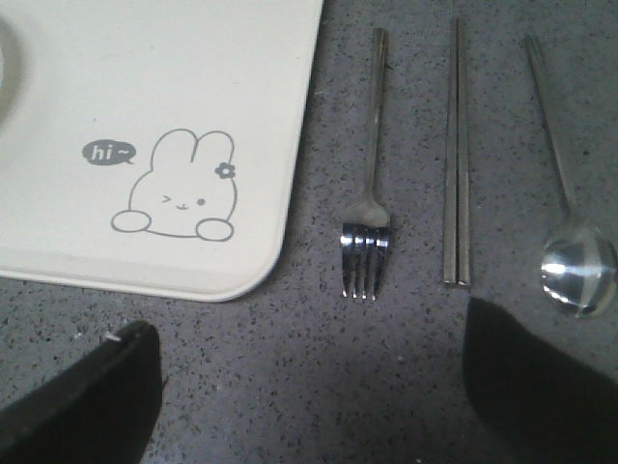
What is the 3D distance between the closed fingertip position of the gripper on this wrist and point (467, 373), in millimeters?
37

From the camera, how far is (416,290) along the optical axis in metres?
0.240

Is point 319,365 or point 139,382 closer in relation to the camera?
point 139,382

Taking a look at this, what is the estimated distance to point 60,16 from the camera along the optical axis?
0.334 metres

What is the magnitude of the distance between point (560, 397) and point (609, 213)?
0.215m

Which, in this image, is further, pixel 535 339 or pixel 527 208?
pixel 527 208

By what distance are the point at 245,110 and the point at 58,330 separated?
6.26 inches

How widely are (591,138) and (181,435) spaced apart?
0.884 feet

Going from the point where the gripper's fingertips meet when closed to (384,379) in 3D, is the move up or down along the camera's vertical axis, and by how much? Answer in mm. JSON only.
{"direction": "down", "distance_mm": 42}

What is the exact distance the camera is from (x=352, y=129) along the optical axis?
0.286 meters

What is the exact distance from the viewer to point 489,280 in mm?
241

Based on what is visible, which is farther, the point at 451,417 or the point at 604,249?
the point at 604,249

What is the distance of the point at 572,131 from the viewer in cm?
27.8

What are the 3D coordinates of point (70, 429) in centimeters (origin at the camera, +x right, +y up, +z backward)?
(-3.8, -3.3, -7.7)

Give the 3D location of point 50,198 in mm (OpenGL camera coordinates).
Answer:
(-144, 12, -270)

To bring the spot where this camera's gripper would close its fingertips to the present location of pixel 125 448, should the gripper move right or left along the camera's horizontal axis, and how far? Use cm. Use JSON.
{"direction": "left", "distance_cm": 3.9}

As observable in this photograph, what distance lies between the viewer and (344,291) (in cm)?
24.0

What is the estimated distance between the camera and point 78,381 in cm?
8.5

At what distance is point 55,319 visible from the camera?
241 millimetres

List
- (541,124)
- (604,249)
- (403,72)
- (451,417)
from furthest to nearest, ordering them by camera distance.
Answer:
(403,72)
(541,124)
(604,249)
(451,417)

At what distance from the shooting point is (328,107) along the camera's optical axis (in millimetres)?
293

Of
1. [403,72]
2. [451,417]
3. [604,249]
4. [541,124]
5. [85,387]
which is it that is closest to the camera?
[85,387]

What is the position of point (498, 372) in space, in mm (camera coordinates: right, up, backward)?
(40, -32, -100)

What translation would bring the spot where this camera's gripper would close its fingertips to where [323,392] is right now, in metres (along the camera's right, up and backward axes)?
(0.005, -0.048, -0.104)

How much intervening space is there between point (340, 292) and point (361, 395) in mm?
50

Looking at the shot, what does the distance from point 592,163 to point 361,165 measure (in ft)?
0.420

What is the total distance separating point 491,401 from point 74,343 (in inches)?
8.00
